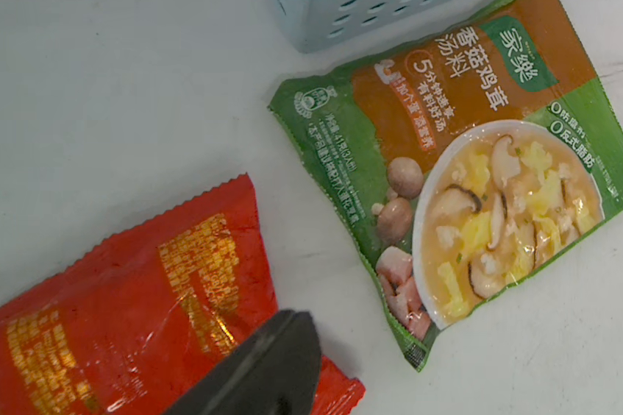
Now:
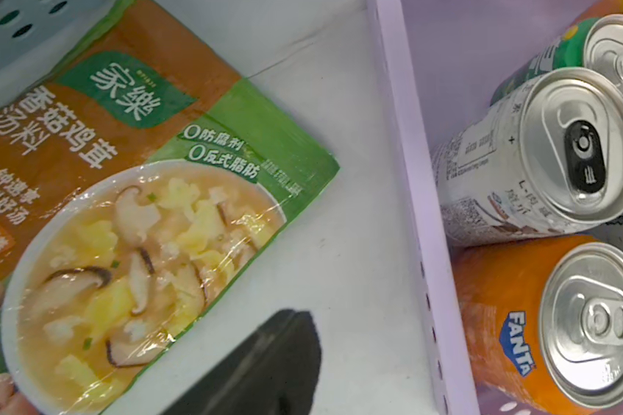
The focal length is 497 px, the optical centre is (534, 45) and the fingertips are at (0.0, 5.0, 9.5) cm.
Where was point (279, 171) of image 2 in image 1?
[605, 171]
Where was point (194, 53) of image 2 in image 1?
[569, 43]
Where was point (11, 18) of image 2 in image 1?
out of view
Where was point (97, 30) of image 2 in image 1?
out of view
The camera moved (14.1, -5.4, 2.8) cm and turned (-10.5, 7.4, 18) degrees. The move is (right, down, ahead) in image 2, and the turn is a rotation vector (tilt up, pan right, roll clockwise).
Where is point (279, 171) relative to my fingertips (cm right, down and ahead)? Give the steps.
In image 1: (605, 171)
Lens distortion: small
Corrected for the turn = (605, 171) rotated by (10.5, -7.4, -18) degrees = (560, 61)
Disparity in x = 560 - 279 = 281 px
Pixels from centre = 560 - 534 = 26 px
Depth = (focal length · move right - pixels from centre · move ahead) / disparity = (497 · 14.1 - 26 · 2.8) / 281 = (7007.7 - 72.8) / 281 = 6934.9 / 281 = 24.7 cm
Right of the camera ≈ -12.8 cm
Down from the camera ≈ 5.9 cm
From the fingertips = (right, down, depth) - fingertips = (-12.8, 5.9, 24.7) - (0.0, 5.0, 9.5) = (-12.8, 0.9, 15.2) cm
Between the fingers? no
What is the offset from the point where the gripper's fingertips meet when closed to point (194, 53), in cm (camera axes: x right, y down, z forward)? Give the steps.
In image 1: (569, 43)
Lens distortion: small
Corrected for the turn = (569, 43) rotated by (10.5, -7.4, -18) degrees = (489, -49)
Disparity in x = 489 - 194 = 295 px
Pixels from centre = 489 - 534 = -45 px
Depth = (focal length · move right - pixels from centre · move ahead) / disparity = (497 · 14.1 - (-45) · 2.8) / 295 = (7007.7 - (-126)) / 295 = 7133.7 / 295 = 24.2 cm
Right of the camera = (x - centre x) · depth / focal length = (194 - 534) · 24.2 / 497 = -16.6 cm
Down from the camera = (y - centre y) · depth / focal length = (53 - 45) · 24.2 / 497 = 0.4 cm
From the fingertips = (right, down, depth) - fingertips = (-16.6, 0.4, 24.2) - (0.0, 5.0, 9.5) = (-16.6, -4.6, 14.7) cm
Between the fingers? no
